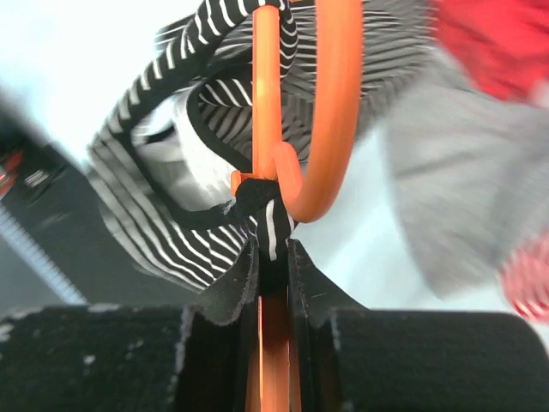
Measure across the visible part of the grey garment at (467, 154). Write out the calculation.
Real size ≈ 21.1 cm
Edges: (467, 80), (467, 287)
Apparent size = 287 - 80 = 207 px
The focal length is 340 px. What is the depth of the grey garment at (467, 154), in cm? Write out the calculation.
Depth = focal length · real size / apparent size = 340 · 21.1 / 207 = 34.7 cm
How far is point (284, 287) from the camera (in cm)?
12.0
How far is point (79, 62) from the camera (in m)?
0.457
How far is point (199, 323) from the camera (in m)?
0.040
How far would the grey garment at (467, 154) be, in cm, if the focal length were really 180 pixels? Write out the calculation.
Depth = focal length · real size / apparent size = 180 · 21.1 / 207 = 18.3 cm
